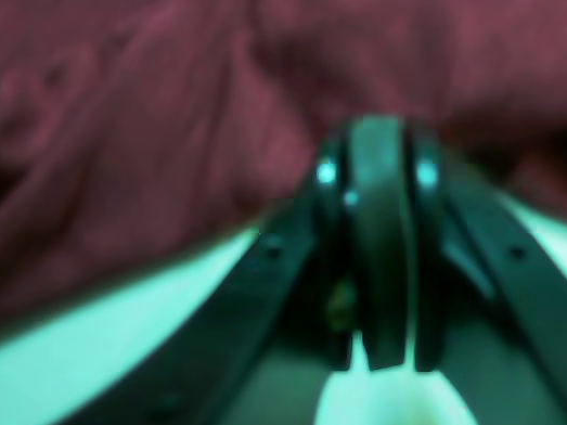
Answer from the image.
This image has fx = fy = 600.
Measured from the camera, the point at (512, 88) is 0.151 m away.
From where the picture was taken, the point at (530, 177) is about 0.152 m away.
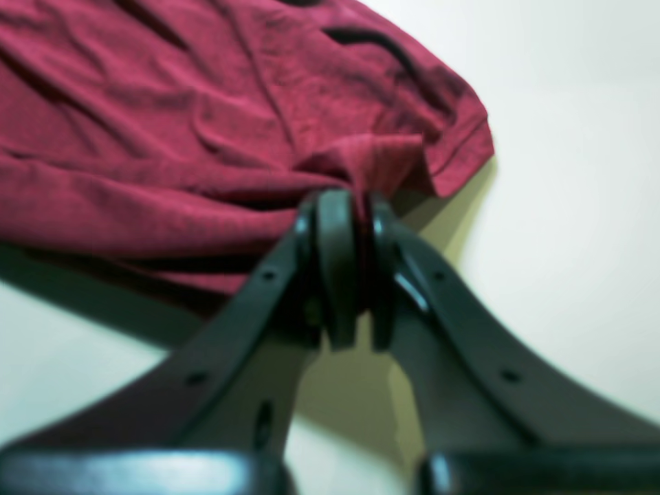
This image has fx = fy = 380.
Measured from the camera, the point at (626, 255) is 0.176 m away.
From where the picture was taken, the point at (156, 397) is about 0.054 m away.
